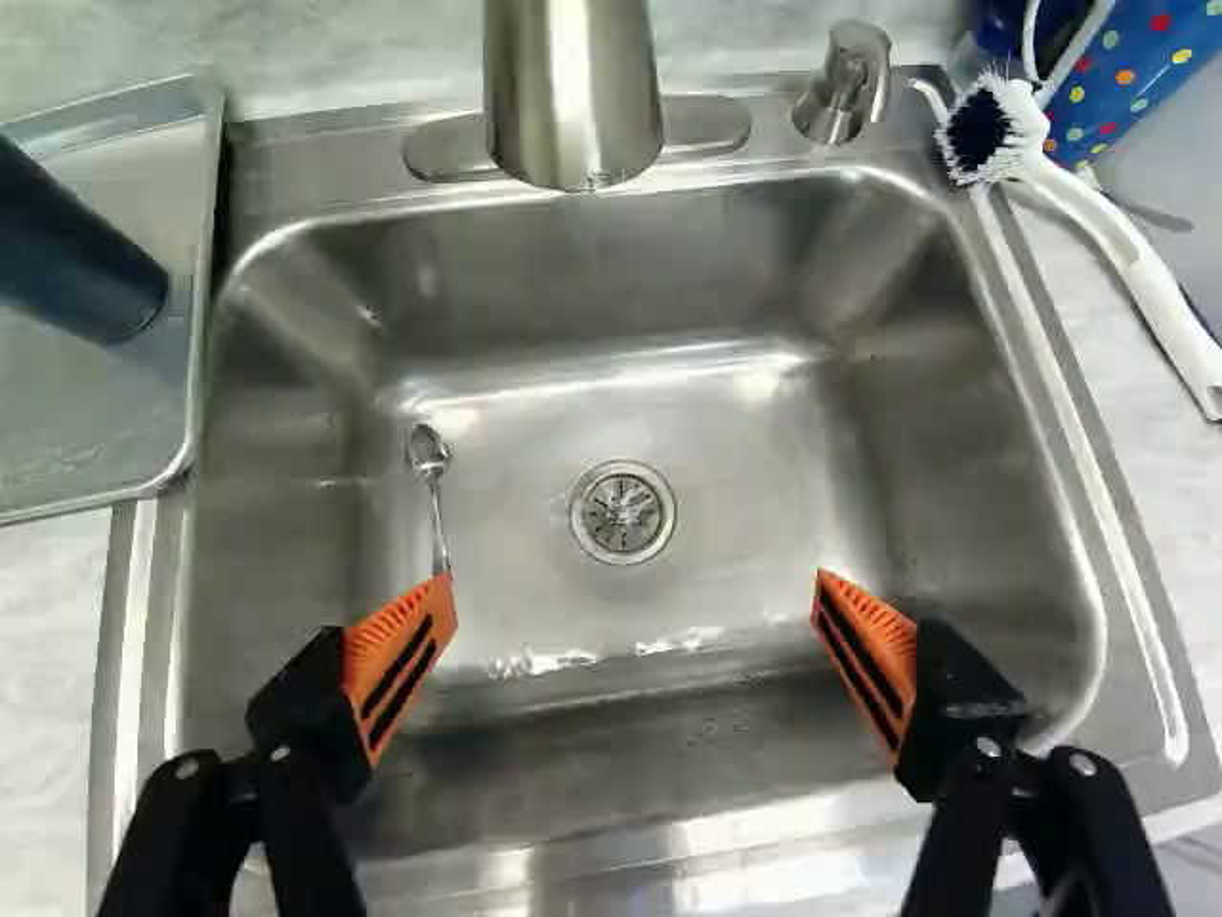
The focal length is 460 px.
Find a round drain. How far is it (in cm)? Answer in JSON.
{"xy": [623, 514], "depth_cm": 49.0}
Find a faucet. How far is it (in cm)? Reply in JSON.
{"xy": [571, 86], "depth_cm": 11.8}
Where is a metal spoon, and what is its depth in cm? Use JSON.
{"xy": [426, 461], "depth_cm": 48.4}
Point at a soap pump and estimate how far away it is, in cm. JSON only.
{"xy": [839, 98], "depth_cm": 33.2}
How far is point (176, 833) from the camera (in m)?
0.09
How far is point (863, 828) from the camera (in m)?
0.24
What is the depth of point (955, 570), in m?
0.37
